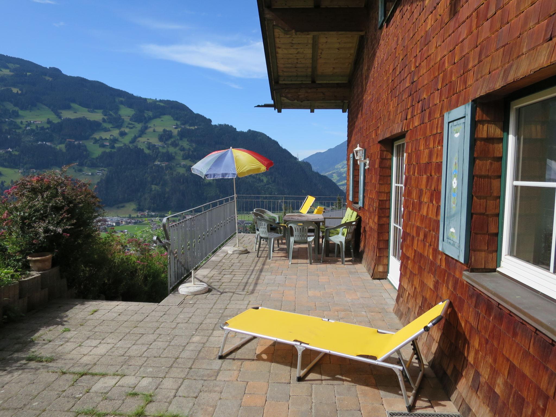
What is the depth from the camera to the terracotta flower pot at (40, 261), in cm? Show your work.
Edge pixels: (26, 258), (52, 258)
Physical span parallel to the image plane ≈ 30.2 cm
Span in pixels = 52 − 26 = 26 px
Focal length ≈ 370 px
Depth = focal length × physical span / span in pixels = 370 × 30.2 / 26 = 429.8 cm
